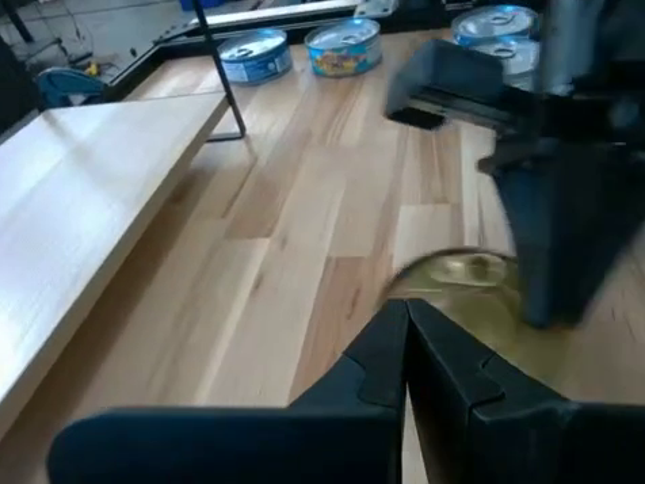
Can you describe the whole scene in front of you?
I'm looking across a wooden tabletop with several round cans near its far edge and another can close to my gripper. A pale raised board with a thin black leg stands on the left. Dark gripper parts fill the bottom and right of the view, and some of them are blurred.

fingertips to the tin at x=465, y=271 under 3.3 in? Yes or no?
no

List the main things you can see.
Cans, a wooden tabletop, a raised pale board, dark gripper parts

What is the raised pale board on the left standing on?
The raised pale board is standing on the wooden tabletop.

